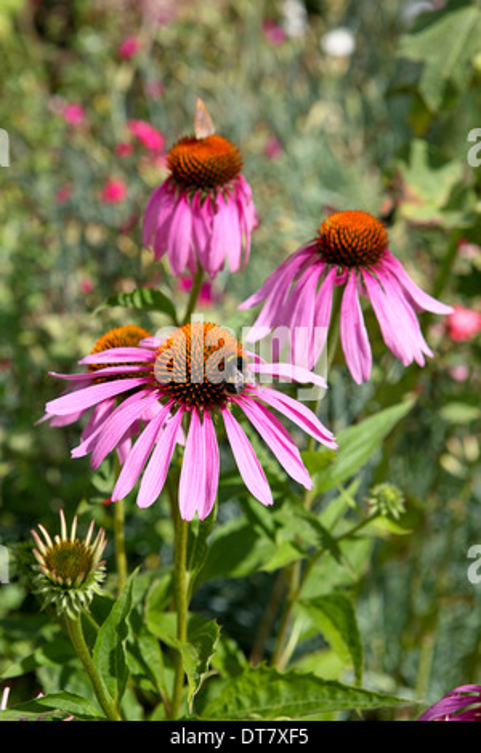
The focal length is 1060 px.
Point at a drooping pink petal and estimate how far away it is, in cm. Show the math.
Position in the image: (355, 334)
Endpoints: (351, 271), (359, 383)
Size in the image = sqrt((359 - 351)**2 + (383 - 271)**2) = 112 px
True size ~ 4.5 cm
Depth = focal length * true size / size in the image = 1060 * 4.5 / 112 = 42.6 cm
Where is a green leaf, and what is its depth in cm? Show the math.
Position in the image: (287, 697)
Endpoints: (207, 704), (404, 700)
Size in the image = sqrt((404 - 207)**2 + (704 - 700)**2) = 197 px
True size ~ 7.4 cm
Depth = focal length * true size / size in the image = 1060 * 7.4 / 197 = 39.8 cm
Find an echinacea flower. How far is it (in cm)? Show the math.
Position in the image: (201, 401)
Endpoints: (53, 401), (332, 436)
Size in the image = sqrt((332 - 53)**2 + (436 - 401)**2) = 281 px
True size ~ 10.2 cm
Depth = focal length * true size / size in the image = 1060 * 10.2 / 281 = 38.5 cm
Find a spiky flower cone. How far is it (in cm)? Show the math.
Position in the image: (68, 567)
Endpoints: (63, 511), (68, 616)
Size in the image = sqrt((68 - 63)**2 + (616 - 511)**2) = 105 px
True size ~ 3.7 cm
Depth = focal length * true size / size in the image = 1060 * 3.7 / 105 = 37.4 cm
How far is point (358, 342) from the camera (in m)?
0.421
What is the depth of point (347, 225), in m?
0.431
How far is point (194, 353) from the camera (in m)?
0.389
